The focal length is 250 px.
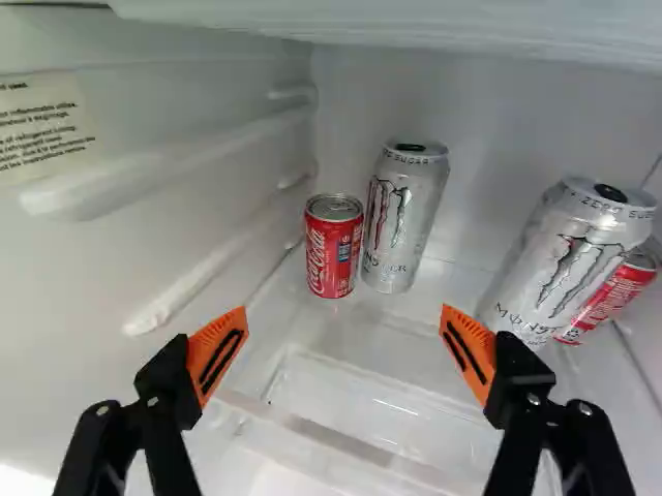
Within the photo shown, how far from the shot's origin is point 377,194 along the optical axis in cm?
22.1

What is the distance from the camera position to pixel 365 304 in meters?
0.446

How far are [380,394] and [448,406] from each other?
96 mm

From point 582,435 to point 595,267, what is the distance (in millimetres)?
122

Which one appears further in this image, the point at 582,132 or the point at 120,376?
the point at 582,132

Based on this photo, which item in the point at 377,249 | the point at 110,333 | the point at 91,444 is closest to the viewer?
the point at 91,444

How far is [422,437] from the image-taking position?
329 millimetres

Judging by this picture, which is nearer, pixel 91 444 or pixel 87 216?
pixel 91 444

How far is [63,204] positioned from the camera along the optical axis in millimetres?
104

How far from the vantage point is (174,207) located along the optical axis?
15.6cm

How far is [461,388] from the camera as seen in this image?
35.5 cm

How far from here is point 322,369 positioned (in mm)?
377

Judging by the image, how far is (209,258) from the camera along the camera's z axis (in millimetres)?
197

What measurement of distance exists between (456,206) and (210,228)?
0.877 ft

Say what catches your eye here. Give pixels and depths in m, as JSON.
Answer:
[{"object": "shelf", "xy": [341, 381], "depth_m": 0.368}, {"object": "silver can", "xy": [407, 218], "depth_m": 0.218}, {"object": "red can", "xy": [333, 248], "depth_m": 0.222}]

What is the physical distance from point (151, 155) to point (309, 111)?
19.1 centimetres

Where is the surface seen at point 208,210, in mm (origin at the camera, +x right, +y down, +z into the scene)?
(-100, -37, 184)

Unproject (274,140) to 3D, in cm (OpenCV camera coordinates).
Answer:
(-6.4, -11.4, 23.4)
